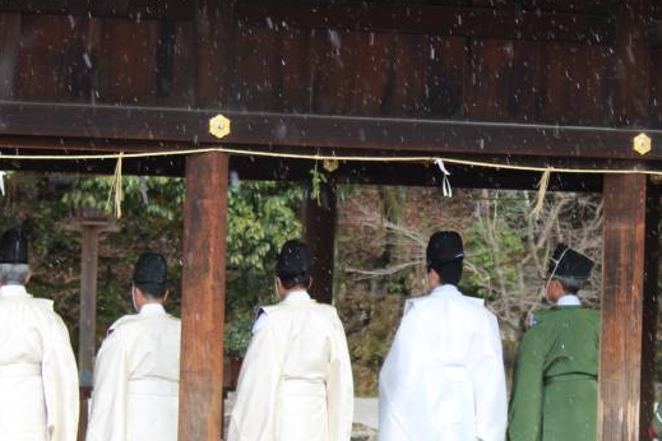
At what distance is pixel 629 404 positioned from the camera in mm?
9144

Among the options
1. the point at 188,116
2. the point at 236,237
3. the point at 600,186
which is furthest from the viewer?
the point at 236,237

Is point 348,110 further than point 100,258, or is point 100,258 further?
point 100,258

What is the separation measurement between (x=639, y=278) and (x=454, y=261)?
1.29 metres

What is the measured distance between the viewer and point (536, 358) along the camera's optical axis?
1005 cm

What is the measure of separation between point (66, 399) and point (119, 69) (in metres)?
1.92

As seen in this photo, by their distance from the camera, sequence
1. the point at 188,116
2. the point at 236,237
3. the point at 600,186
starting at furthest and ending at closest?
the point at 236,237, the point at 600,186, the point at 188,116

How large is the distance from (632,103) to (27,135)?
125 inches

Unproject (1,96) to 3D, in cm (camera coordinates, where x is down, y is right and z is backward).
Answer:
(-62, -163, -851)

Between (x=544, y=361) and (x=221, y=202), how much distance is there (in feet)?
8.07

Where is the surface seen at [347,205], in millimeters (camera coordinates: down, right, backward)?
(-186, 212, -21509)

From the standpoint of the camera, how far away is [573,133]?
29.5ft

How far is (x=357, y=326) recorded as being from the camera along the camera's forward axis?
22.4m

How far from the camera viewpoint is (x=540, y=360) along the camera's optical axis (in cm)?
1005

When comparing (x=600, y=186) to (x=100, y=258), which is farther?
(x=100, y=258)

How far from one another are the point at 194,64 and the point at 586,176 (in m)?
3.28

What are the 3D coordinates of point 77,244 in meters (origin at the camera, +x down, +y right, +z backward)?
(0.32, -3.41, -22.92)

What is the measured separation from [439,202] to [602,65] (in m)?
12.5

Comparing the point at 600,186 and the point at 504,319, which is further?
the point at 504,319

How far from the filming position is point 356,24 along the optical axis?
8826 millimetres

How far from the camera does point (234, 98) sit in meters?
8.68

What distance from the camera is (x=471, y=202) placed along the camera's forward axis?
2080 cm

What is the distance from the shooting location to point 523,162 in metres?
9.34
